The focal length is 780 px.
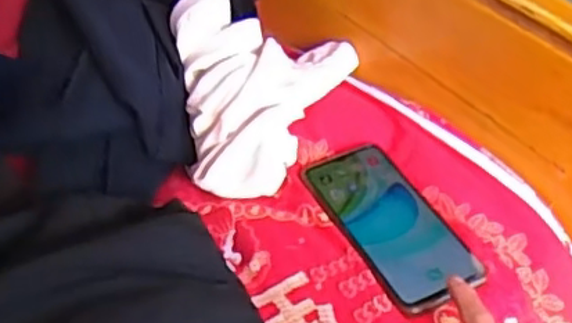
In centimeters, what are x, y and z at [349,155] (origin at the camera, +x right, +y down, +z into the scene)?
(5.3, -0.5, 65.1)

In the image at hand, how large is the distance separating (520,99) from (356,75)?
0.593ft

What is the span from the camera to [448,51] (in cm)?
63.8

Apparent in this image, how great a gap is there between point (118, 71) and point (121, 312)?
9.99 inches

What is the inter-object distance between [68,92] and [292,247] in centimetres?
21.9

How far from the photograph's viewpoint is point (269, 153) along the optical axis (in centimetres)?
63.3

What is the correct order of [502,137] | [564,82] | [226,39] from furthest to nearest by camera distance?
[226,39]
[502,137]
[564,82]

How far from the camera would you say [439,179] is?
0.63 m

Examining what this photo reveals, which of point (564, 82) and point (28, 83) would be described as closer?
point (564, 82)

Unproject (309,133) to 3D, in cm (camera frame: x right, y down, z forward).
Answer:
(2.1, -2.4, 68.1)

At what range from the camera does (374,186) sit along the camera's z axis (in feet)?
2.06

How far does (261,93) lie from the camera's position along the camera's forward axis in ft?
2.18

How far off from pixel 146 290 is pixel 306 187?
0.20 metres

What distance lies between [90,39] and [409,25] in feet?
0.89

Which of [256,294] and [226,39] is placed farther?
[226,39]

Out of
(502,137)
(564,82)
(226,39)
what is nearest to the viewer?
(564,82)

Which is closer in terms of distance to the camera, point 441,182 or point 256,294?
point 256,294

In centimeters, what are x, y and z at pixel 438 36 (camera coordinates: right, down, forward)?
(12.5, -10.2, 63.9)

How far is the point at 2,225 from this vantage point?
21.17 inches

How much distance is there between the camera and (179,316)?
46.5 centimetres

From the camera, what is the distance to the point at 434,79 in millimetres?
666

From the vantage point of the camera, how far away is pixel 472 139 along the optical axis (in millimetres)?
642

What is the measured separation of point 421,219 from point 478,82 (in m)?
0.12
